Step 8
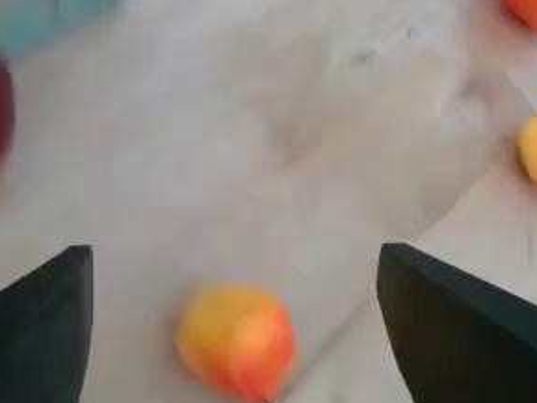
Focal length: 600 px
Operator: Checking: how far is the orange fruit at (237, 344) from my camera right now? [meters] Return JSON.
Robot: {"answer_m": 0.152}
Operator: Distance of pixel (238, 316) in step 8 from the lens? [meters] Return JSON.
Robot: {"answer_m": 0.154}
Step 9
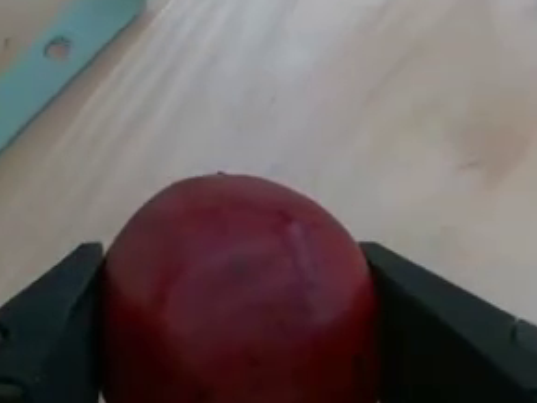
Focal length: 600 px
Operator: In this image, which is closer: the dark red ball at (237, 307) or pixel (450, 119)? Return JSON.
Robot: {"answer": "dark red ball at (237, 307)"}
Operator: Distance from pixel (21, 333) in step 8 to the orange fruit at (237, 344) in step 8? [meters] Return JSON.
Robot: {"answer_m": 0.088}
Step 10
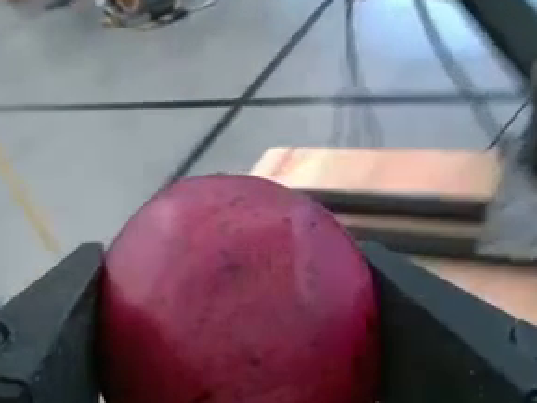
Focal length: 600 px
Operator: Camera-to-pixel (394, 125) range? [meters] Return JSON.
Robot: {"answer_m": 2.501}
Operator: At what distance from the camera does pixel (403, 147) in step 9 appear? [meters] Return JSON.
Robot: {"answer_m": 0.147}
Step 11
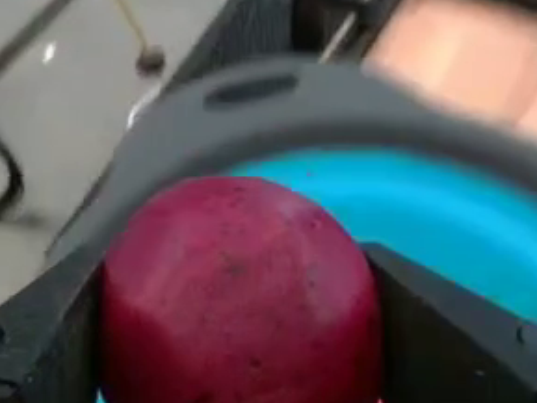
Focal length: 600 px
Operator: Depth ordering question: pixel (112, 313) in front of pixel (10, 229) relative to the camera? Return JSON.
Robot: {"answer": true}
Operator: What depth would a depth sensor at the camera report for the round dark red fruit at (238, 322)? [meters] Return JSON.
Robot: {"answer_m": 0.085}
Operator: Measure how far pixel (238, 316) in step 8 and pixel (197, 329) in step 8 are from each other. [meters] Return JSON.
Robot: {"answer_m": 0.011}
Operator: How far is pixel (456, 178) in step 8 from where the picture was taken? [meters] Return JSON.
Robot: {"answer_m": 0.224}
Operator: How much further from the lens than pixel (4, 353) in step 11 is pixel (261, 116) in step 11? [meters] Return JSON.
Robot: {"answer_m": 0.130}
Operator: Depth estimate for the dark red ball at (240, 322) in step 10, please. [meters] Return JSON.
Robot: {"answer_m": 0.086}
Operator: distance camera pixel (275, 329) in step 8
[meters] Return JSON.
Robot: {"answer_m": 0.158}
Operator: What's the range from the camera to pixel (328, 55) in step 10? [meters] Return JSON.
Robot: {"answer_m": 3.203}
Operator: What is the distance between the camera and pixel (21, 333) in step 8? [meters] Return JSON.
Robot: {"answer_m": 0.069}
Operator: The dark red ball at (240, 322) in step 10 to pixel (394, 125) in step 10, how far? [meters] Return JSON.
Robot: {"answer_m": 2.488}
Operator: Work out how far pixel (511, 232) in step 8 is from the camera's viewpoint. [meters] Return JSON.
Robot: {"answer_m": 0.229}
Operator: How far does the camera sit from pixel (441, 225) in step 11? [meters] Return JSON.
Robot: {"answer_m": 0.206}
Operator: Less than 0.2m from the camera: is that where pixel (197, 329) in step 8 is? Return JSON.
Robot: {"answer": true}
